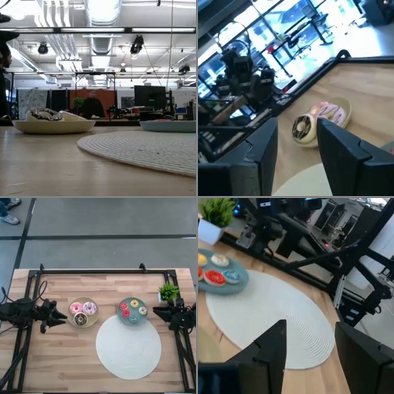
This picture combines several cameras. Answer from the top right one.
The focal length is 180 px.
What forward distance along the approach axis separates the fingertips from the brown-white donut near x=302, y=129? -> Approx. 0.348 m.
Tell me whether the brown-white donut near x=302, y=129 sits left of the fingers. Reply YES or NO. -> NO.
